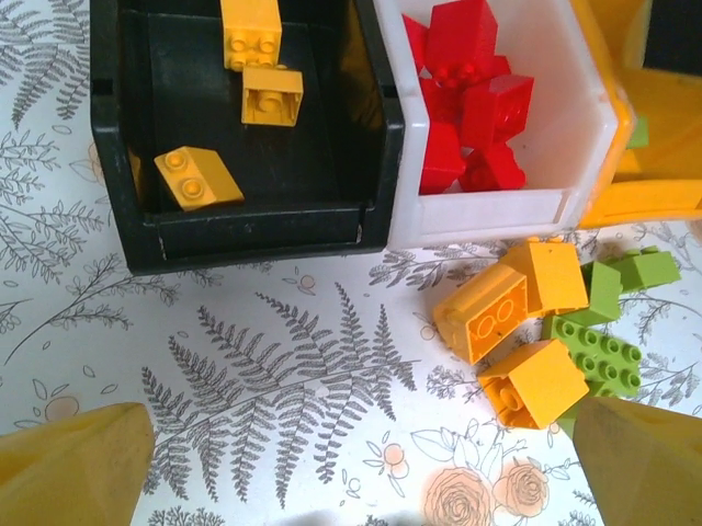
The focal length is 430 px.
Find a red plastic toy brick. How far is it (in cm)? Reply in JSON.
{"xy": [496, 104], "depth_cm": 22.9}
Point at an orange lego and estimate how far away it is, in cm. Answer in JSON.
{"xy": [538, 382], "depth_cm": 21.6}
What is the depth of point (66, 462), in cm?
6.9
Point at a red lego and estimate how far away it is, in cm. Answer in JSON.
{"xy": [462, 38], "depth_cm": 24.5}
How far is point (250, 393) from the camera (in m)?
0.21
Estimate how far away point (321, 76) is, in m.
0.26
